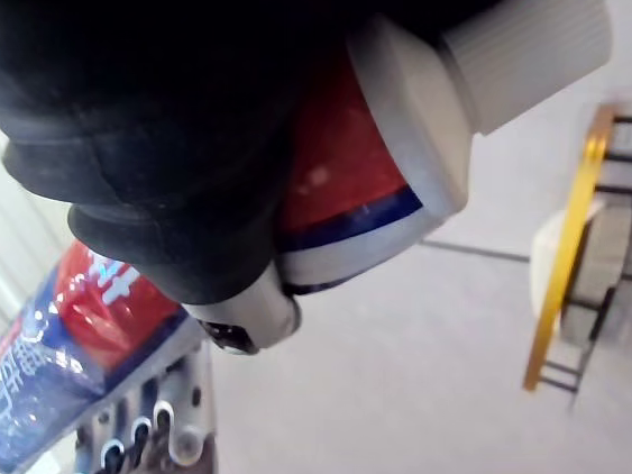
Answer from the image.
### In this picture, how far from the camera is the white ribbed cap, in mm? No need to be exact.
68

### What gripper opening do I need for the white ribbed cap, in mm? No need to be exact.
22

